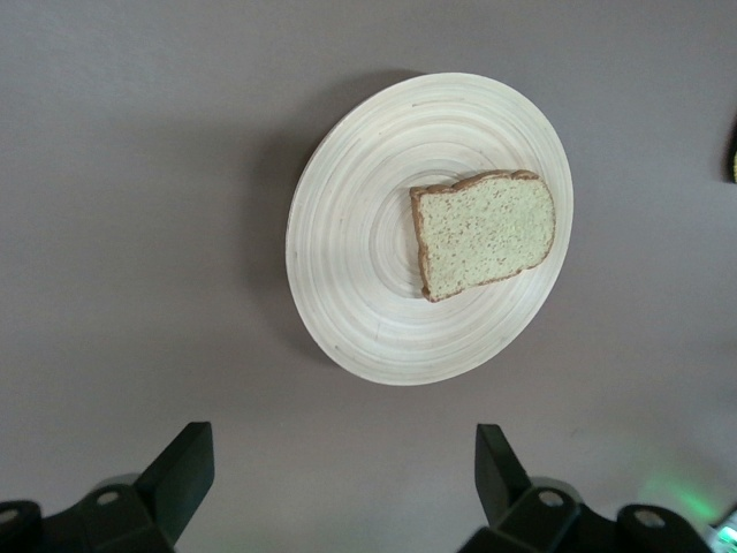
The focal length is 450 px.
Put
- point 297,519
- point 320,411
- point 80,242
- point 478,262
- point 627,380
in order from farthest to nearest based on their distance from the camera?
point 627,380, point 297,519, point 320,411, point 478,262, point 80,242

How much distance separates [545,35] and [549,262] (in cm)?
22.8

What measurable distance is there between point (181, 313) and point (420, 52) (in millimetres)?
319

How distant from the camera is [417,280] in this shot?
1.536 feet

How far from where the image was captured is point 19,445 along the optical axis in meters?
0.39

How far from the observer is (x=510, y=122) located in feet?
1.36

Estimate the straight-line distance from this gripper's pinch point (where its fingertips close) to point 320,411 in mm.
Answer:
345

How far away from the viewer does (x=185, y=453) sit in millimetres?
128

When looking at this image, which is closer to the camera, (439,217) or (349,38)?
(349,38)

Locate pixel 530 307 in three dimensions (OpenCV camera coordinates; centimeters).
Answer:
(17.6, 2.9, 49.8)

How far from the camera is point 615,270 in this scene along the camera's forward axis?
0.58 metres

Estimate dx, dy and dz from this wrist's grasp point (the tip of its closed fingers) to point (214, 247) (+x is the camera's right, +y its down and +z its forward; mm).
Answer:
(-128, -92, 227)

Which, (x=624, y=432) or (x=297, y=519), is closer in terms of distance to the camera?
(x=297, y=519)

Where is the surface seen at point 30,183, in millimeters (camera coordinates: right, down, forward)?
(-252, -72, 326)

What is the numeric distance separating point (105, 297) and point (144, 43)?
20.2 centimetres

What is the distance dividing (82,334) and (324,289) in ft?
0.68

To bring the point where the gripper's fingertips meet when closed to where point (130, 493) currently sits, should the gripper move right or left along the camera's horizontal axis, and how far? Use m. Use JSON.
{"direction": "left", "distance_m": 0.048}

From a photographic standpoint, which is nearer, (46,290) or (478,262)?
(46,290)

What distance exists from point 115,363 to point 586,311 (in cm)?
55.2

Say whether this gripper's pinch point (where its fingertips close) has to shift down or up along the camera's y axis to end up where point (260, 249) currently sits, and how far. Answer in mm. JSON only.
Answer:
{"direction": "up", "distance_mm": 91}

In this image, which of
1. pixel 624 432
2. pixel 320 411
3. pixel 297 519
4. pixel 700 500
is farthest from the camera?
pixel 700 500

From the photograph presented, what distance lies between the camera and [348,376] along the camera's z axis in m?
0.49

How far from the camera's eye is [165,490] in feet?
0.38

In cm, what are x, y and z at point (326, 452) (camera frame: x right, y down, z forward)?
(-5.3, 19.8, 51.7)

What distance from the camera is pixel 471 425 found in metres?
0.59

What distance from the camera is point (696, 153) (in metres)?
0.56

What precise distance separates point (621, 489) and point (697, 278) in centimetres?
40.3
